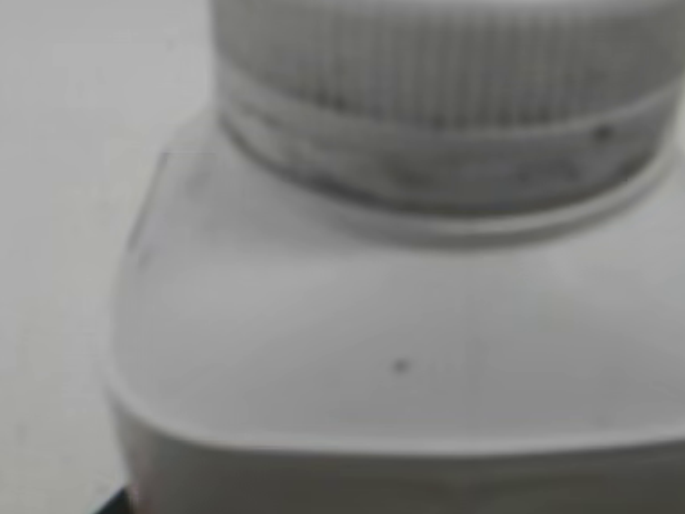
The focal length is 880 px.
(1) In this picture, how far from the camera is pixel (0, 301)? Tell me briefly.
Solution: Approximately 227 mm.
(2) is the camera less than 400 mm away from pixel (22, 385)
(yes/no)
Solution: Yes
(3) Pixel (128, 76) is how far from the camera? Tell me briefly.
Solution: Maybe 338 mm.
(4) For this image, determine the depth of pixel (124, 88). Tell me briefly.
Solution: It's 329 mm away.
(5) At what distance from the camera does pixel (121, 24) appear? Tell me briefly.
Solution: About 378 mm from the camera.
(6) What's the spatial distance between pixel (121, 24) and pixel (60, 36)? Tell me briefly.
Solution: It's about 25 mm.
